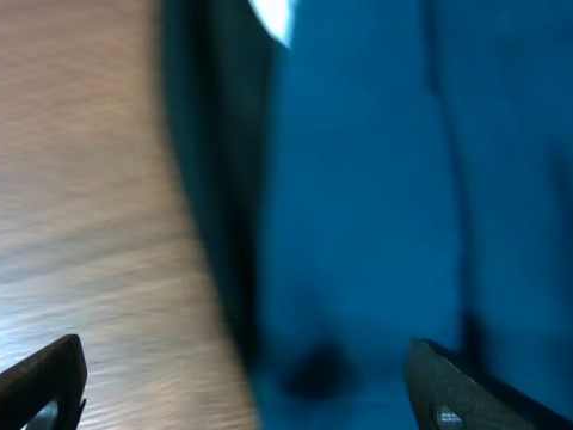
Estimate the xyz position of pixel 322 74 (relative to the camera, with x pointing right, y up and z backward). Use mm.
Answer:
(13, 50, -140)

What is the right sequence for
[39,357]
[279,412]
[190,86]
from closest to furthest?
[39,357] < [279,412] < [190,86]

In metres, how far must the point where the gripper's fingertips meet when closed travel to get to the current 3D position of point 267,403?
0.048

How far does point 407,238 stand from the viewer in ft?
0.446

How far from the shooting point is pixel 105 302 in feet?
0.465

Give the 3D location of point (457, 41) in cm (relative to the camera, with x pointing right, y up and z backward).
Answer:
(6.2, 6.3, -14.5)

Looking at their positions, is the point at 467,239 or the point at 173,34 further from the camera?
the point at 173,34

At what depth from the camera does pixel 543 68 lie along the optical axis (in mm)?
147

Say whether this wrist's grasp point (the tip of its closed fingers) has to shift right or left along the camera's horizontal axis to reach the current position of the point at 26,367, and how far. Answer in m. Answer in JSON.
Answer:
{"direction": "left", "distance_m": 0.041}

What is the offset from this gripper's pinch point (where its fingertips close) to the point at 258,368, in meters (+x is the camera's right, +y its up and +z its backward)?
(-0.001, -0.019, -0.040)

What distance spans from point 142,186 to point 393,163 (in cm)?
9.8

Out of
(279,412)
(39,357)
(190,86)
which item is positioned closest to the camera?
(39,357)

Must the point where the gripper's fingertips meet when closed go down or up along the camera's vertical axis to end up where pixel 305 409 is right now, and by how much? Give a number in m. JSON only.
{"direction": "down", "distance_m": 0.031}

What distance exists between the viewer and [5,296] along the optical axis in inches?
5.48

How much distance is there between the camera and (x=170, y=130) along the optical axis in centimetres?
15.9

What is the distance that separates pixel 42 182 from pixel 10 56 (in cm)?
6.7

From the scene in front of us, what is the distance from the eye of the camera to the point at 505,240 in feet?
0.458

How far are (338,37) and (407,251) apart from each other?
3.16 inches

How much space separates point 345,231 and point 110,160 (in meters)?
0.101

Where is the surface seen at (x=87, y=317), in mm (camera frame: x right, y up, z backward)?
(-75, -39, -140)

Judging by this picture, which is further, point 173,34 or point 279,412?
point 173,34

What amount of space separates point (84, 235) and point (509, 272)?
0.157m

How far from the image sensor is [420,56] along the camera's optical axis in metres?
0.144

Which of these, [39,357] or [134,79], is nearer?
[39,357]

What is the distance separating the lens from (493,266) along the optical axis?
5.42 inches

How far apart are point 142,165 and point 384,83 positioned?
10.0cm

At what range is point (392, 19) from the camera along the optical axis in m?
0.144
